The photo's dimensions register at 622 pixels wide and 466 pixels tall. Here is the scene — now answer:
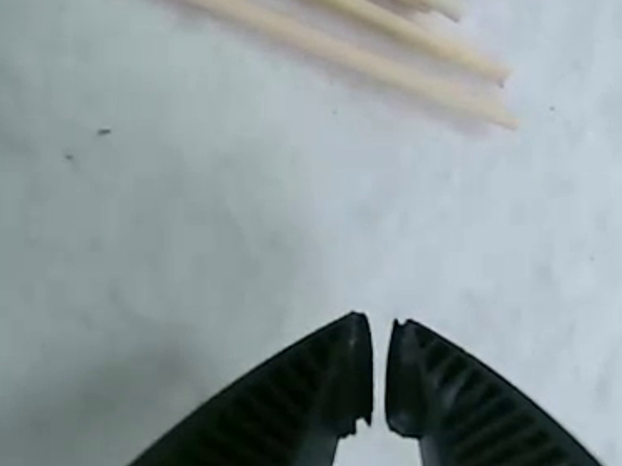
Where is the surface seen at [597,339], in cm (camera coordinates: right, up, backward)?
(6.9, -2.6, -17.5)

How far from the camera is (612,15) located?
195mm

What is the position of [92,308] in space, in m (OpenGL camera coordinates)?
(-0.040, -0.014, -0.148)

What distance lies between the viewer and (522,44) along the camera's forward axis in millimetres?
186

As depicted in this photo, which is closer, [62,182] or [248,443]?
[248,443]

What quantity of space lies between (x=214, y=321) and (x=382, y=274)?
0.037 metres

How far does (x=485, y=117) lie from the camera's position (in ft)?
0.584

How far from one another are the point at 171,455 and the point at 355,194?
0.080m

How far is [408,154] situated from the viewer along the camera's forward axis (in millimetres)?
170

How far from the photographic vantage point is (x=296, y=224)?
0.162 meters

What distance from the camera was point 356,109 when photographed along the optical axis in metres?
0.168

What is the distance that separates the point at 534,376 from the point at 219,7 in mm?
107

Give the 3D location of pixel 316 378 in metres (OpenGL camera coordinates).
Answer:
(0.001, -0.023, -0.117)

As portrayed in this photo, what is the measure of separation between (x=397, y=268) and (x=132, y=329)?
0.056 meters

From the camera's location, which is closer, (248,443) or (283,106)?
(248,443)

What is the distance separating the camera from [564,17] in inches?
7.52

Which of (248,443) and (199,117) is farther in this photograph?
(199,117)

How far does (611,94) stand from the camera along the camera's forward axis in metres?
0.189

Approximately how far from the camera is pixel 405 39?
175mm

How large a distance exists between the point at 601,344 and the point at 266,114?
9.6cm

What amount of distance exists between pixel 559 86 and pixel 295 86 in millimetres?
69
